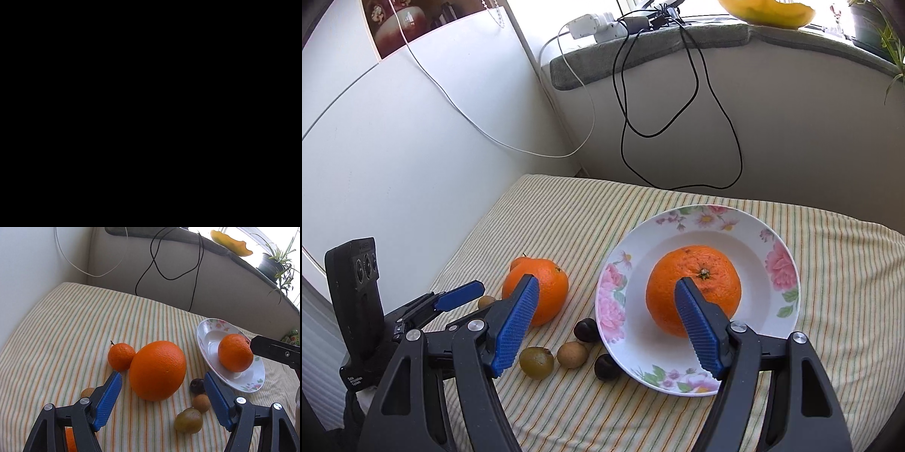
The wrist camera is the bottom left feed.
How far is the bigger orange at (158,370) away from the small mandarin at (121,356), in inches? Looks like 2.1 inches.
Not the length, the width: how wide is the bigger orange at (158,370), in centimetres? Approximately 6.2 centimetres.
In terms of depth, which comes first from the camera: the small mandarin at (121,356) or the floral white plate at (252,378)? The small mandarin is closer.
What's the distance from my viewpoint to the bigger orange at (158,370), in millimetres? Estimated at 131 millimetres.
